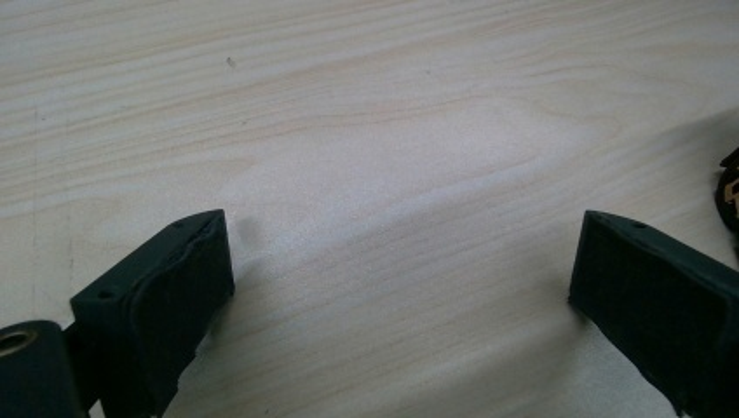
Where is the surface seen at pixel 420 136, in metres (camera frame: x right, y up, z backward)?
(0.016, 0.023, -0.121)

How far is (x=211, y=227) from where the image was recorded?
0.080 meters

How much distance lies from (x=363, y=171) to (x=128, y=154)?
0.244 feet

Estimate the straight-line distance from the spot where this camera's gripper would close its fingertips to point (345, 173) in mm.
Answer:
25

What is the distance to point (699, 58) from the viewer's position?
0.138m

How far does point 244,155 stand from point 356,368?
2.80 inches

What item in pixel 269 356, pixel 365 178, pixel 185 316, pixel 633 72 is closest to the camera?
pixel 185 316

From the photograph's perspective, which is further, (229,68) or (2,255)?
(229,68)

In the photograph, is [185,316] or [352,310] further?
[352,310]

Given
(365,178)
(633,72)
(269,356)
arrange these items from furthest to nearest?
(633,72), (365,178), (269,356)

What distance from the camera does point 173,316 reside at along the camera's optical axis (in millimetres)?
67

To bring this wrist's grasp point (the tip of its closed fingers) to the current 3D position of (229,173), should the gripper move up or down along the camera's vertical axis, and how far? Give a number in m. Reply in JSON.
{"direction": "up", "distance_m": 0.018}

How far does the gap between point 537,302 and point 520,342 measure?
0.012 meters

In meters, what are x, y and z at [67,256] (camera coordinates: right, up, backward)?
(-0.083, -0.013, -0.103)

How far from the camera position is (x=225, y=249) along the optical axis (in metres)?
0.084

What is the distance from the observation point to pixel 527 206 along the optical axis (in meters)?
0.110

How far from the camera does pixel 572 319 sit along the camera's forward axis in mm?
96

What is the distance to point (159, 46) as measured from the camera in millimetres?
140

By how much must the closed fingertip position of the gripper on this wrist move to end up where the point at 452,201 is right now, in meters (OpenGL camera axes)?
(0.015, 0.010, 0.002)

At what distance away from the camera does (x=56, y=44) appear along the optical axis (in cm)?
14.1

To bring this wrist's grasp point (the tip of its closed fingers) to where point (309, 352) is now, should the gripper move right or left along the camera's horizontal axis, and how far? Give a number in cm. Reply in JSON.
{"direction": "left", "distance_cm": 2.4}

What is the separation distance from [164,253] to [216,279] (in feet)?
0.049

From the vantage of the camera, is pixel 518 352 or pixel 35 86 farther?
pixel 35 86

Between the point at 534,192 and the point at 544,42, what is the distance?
67 millimetres

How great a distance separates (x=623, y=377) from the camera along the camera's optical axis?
0.090 meters

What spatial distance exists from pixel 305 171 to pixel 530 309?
0.242ft

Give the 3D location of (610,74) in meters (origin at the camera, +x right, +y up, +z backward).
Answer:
(0.086, 0.048, -0.134)
